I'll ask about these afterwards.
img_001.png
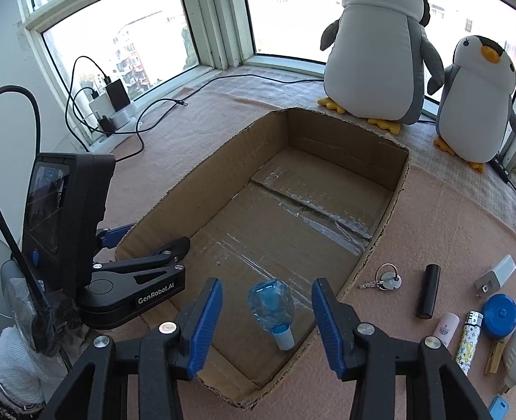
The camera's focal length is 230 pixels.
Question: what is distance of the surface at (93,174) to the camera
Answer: Its depth is about 10.1 centimeters.

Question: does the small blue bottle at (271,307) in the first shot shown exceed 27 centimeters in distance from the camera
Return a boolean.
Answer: False

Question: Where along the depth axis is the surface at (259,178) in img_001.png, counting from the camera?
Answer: Maybe 27.5 centimeters.

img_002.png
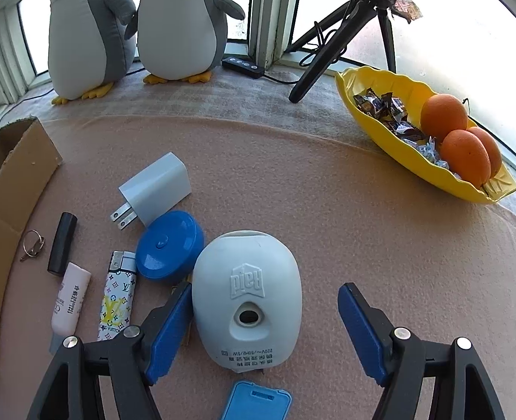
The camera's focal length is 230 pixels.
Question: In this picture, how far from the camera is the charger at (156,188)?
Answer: That's 14.4 centimeters.

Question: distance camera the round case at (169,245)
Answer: It's about 13.3 centimeters away.

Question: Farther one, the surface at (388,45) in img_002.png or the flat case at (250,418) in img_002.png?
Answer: That would be the surface at (388,45) in img_002.png.

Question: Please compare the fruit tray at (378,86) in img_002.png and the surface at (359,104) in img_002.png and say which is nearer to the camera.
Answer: The surface at (359,104) in img_002.png is nearer the lens.

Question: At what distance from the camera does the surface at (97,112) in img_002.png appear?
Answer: Estimated at 24.6 centimeters.

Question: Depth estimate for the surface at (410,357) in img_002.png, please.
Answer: 5.2 centimeters from the camera.

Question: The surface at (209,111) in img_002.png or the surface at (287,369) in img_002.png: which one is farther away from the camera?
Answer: The surface at (209,111) in img_002.png.

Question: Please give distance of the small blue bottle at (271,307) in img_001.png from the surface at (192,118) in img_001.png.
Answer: Estimated: 39.0 centimeters.

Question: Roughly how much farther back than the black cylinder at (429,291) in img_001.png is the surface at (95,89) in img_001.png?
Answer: It's 19.9 centimeters farther away.

